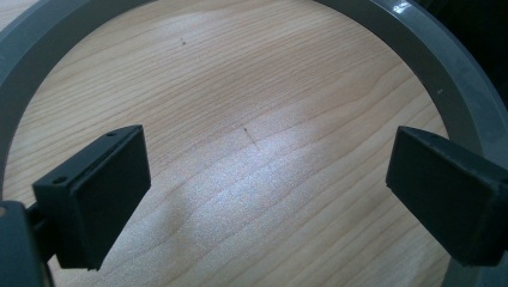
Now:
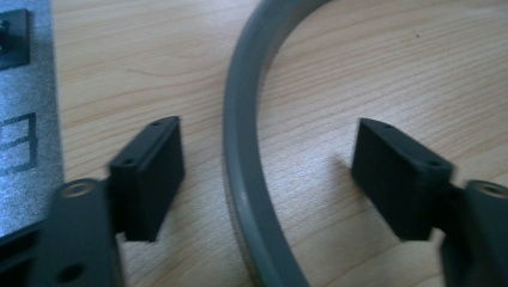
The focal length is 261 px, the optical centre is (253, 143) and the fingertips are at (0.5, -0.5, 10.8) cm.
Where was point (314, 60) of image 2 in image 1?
[80, 79]
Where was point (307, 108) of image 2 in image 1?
[62, 126]
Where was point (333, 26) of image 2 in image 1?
[107, 44]
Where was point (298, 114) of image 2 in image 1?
[52, 133]
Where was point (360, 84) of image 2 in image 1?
[118, 96]
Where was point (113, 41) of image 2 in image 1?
out of view
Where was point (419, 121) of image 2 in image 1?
[163, 122]
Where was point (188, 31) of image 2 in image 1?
out of view
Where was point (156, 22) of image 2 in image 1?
out of view
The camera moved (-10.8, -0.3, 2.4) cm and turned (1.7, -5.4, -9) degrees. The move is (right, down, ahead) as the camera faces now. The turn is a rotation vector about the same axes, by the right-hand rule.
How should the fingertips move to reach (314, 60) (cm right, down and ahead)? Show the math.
In image 1: (80, 79)
Lens distortion: small
Corrected for the turn = (80, 79) rotated by (-1.7, 5.4, 9) degrees = (125, 68)
Parallax in x = 125 − 314 = -189 px
Pixels from centre = 125 − 253 = -128 px
Depth = (focal length × move right − pixels from centre × move ahead) / parallax = (261 × (-10.8) − (-128) × 2.4) / (-189) = (-2818.8 − (-307.2)) / (-189) = -2511.6 / (-189) = 13.3 cm
Right of the camera = (x − centre x) × depth / focal length = (314 − 253) × 13.3 / 261 = 3.1 cm
Down from the camera = (y − centre y) × depth / focal length = (60 − 143) × 13.3 / 261 = -4.2 cm
From the fingertips = (right, down, depth) − fingertips = (3.1, -4.2, 13.3) − (0.5, -0.5, 10.8) = (2.6, -3.7, 2.5) cm
Between the fingers? no
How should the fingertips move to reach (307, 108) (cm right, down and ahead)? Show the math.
In image 1: (62, 126)
Lens distortion: small
Corrected for the turn = (62, 126) rotated by (-1.7, 5.4, 9) degrees = (102, 109)
Parallax in x = 102 − 307 = -205 px
Pixels from centre = 102 − 253 = -151 px
Depth = (focal length × move right − pixels from centre × move ahead) / parallax = (261 × (-10.8) − (-151) × 2.4) / (-205) = (-2818.8 − (-362.4)) / (-205) = -2456.4 / (-205) = 12.0 cm
Right of the camera = (x − centre x) × depth / focal length = (307 − 253) × 12.0 / 261 = 2.5 cm
Down from the camera = (y − centre y) × depth / focal length = (108 − 143) × 12.0 / 261 = -1.6 cm
From the fingertips = (right, down, depth) − fingertips = (2.5, -1.6, 12.0) − (0.5, -0.5, 10.8) = (2.0, -1.1, 1.2) cm
Between the fingers? no
